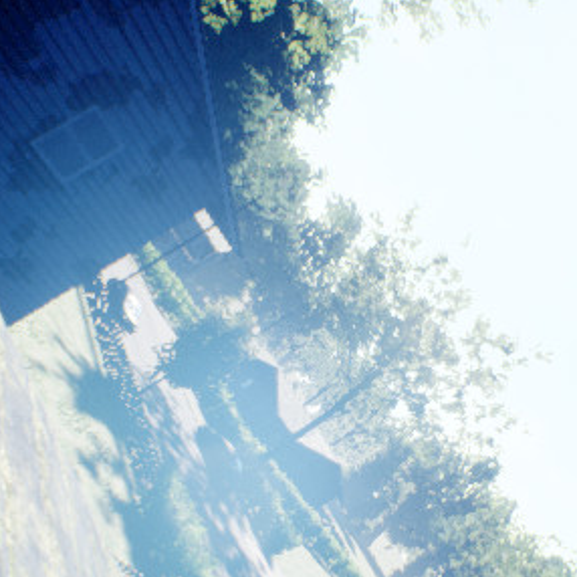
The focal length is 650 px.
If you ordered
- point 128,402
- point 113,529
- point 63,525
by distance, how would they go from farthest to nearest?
point 128,402
point 113,529
point 63,525

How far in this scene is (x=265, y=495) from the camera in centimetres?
4259

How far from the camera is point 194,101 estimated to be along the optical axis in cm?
1524

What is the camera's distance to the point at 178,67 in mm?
14846

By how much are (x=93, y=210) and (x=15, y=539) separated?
14458mm

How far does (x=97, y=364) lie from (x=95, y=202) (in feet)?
57.9

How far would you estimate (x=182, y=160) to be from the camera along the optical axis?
618 inches

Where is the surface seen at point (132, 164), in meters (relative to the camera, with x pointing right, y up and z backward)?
(-3.36, 2.56, -15.37)

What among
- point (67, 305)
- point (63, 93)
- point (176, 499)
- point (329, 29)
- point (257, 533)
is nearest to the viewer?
point (63, 93)

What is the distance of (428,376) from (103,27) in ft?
114

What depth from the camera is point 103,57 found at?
14300 mm

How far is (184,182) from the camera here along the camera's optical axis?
15.9 m

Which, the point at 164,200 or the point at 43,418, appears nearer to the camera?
the point at 43,418

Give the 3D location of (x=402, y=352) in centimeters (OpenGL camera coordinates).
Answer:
(853, -491, -4702)

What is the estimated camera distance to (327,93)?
197ft

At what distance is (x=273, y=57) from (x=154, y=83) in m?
46.7

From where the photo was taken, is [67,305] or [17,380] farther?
[67,305]

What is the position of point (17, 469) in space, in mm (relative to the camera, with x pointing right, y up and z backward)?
(-829, -570, -2012)

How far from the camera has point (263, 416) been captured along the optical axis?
68.1m

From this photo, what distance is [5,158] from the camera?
14478 millimetres

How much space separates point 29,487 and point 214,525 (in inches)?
1269

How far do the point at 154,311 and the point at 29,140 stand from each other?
153 ft
